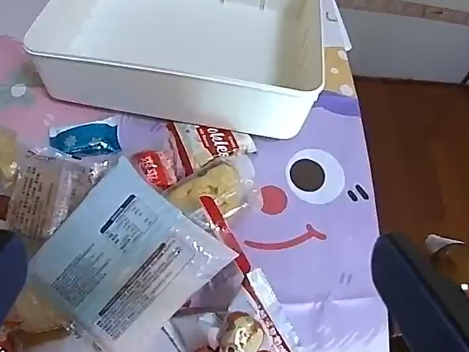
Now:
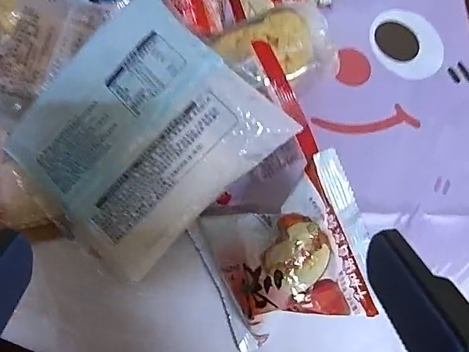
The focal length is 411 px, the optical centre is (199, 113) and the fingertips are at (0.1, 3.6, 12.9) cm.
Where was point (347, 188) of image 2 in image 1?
[271, 292]
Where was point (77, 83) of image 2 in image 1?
[78, 230]
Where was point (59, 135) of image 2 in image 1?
[67, 267]
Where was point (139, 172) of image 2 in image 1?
[128, 291]
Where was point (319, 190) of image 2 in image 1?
[252, 295]
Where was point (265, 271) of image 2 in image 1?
[222, 348]
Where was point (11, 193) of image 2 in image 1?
[28, 308]
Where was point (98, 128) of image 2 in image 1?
[97, 262]
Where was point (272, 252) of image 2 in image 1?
[225, 336]
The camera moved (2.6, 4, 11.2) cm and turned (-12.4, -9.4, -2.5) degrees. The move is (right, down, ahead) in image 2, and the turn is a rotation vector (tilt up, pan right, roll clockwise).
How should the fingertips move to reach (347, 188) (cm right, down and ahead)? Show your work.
Same point in image 1: (271, 292)
Lens distortion: too large to triangulate
Estimated depth ~ 20.0 cm
Right of the camera ~ 7.6 cm
Down from the camera ~ 3.9 cm
From the fingertips = (right, down, depth) - fingertips = (7.6, 3.9, 20.0) - (0.1, 3.6, 12.9) = (7.5, 0.3, 7.1) cm
If I closed now, would that point be between the fingertips? no
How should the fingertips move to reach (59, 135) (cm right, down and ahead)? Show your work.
Same point in image 1: (67, 267)
Lens distortion: too large to triangulate
Estimated depth ~ 24.2 cm
Right of the camera ~ -8.6 cm
Down from the camera ~ 1.4 cm
From the fingertips = (right, down, depth) - fingertips = (-8.6, 1.4, 24.2) - (0.1, 3.6, 12.9) = (-8.7, -2.2, 11.3) cm
If I closed now, would that point be between the fingertips? no
